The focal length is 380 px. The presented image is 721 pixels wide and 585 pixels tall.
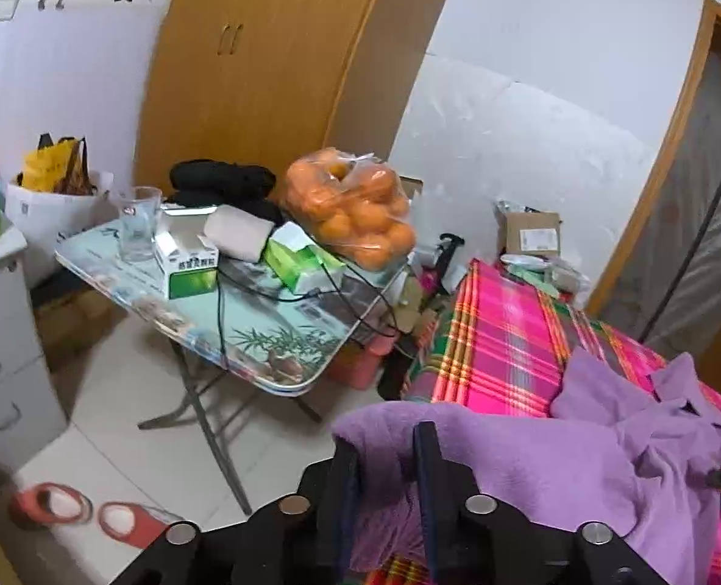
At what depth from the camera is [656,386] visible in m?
0.411

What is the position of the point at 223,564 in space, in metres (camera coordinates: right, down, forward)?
(-0.030, 0.054, 0.058)

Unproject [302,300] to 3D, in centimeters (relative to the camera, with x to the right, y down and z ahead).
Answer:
(-9.6, 1.2, 62.2)

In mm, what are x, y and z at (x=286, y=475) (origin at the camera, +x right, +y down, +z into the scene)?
(-211, 489, 923)

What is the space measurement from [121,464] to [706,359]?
7.984ft

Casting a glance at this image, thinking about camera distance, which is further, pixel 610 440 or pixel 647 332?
pixel 647 332

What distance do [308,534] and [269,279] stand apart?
614 millimetres

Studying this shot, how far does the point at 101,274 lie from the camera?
52.7 centimetres

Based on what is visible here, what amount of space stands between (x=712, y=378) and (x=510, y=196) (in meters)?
1.315

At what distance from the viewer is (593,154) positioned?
1116 mm

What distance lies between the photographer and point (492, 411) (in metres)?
0.303

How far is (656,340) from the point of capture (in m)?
1.438

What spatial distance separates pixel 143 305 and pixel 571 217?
136.1 cm

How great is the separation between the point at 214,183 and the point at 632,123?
53.65 inches

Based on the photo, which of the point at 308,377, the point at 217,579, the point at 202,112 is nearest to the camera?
the point at 217,579

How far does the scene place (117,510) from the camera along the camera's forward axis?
2.026 ft

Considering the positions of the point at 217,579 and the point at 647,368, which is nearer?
the point at 217,579

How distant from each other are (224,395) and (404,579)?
3.458 ft

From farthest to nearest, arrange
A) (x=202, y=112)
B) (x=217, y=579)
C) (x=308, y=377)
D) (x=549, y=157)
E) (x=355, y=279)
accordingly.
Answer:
(x=549, y=157) → (x=202, y=112) → (x=355, y=279) → (x=308, y=377) → (x=217, y=579)

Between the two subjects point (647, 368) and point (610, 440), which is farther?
point (647, 368)

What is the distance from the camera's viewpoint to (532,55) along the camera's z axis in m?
1.079

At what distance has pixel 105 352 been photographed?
1087mm

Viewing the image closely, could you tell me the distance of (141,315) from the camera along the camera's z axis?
1.590 feet
